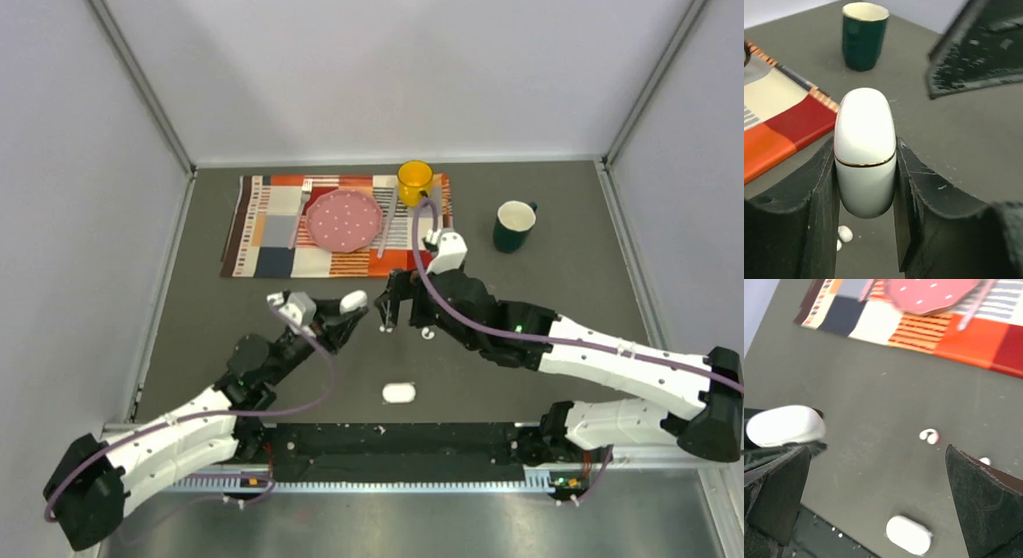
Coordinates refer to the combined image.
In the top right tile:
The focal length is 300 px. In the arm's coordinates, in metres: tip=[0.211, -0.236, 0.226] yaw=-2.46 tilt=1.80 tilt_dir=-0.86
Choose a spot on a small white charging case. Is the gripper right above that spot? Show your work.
Small white charging case: at (865, 143)
Going straight down, the gripper lands at: (867, 144)
Error right in the image ≈ -0.004 m
Error up in the image ≈ -0.032 m
Image right, in the arm's axes = (cos(yaw), sin(yaw)) = (cos(-2.46), sin(-2.46)) = (-0.777, -0.630)
Image up, in the arm's axes = (-sin(yaw), cos(yaw)) = (0.630, -0.777)
Move = error right × image right + error up × image up = -0.004 × (-0.777, -0.630) + (-0.032) × (0.630, -0.777) = (-0.017, 0.027) m
New position = tip + move = (0.211, -0.236) + (-0.017, 0.027) = (0.194, -0.209) m
Length of the move = √((-0.017)² + 0.027²) = 0.032 m
Lined up (within 0.02 m)? 0.032 ≥ 0.02, so no
